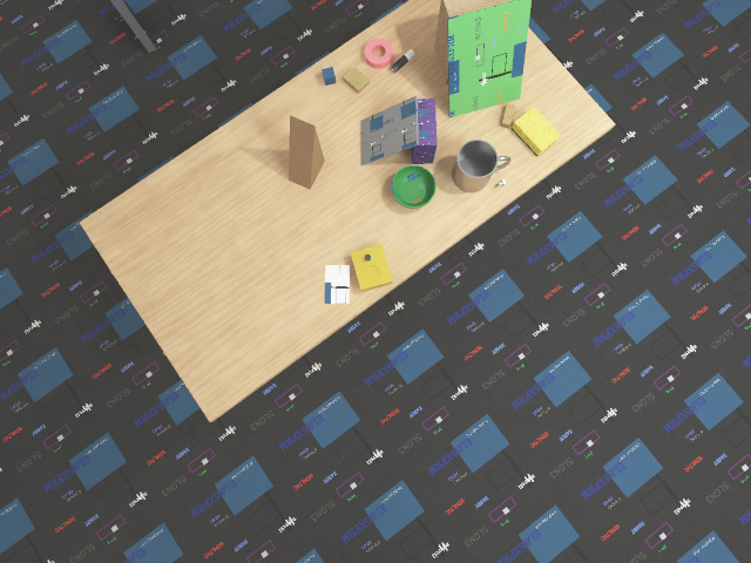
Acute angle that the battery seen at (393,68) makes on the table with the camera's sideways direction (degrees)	43
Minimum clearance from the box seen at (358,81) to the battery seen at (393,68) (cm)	5.9
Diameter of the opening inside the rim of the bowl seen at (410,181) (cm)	9.3
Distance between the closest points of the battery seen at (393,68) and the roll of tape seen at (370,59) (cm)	1.1
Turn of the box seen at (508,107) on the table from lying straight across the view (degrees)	76
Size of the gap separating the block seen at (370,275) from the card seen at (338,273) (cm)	0.9
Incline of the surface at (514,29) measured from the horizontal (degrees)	65
